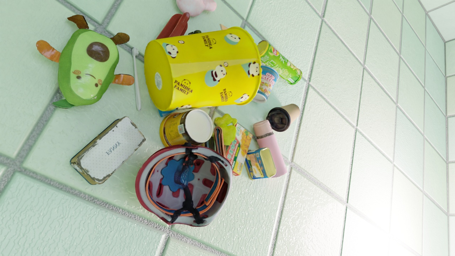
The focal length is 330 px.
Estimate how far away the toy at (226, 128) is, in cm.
103.5
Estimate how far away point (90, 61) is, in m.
0.73
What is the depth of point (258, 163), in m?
1.05
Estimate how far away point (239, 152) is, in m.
1.05
